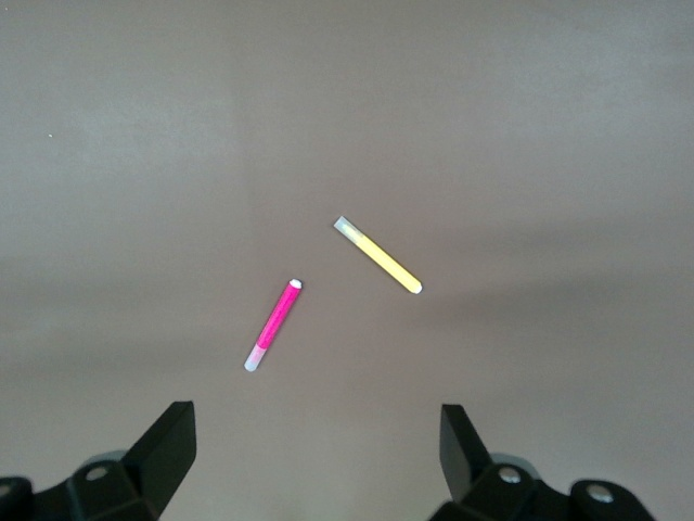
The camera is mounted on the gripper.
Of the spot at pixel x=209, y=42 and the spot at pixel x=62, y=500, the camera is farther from the spot at pixel x=209, y=42.
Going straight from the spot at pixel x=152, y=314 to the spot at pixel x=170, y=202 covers fourteen centimetres.
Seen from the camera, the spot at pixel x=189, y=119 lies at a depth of forty-seven centimetres.
